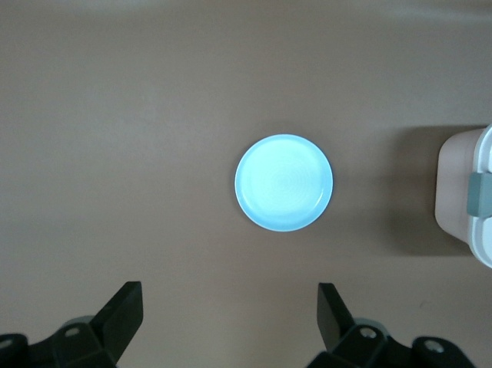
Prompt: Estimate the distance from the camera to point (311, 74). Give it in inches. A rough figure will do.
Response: 22 inches

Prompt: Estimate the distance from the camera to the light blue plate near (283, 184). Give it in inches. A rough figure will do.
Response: 23 inches

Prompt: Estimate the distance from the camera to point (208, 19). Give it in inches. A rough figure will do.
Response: 22 inches

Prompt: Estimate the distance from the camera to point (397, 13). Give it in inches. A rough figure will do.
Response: 21 inches

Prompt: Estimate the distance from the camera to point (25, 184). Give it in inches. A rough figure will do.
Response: 23 inches

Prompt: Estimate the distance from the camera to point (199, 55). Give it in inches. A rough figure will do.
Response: 22 inches

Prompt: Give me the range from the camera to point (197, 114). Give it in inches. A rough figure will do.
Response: 23 inches

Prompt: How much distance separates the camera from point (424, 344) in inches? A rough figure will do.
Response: 4 inches

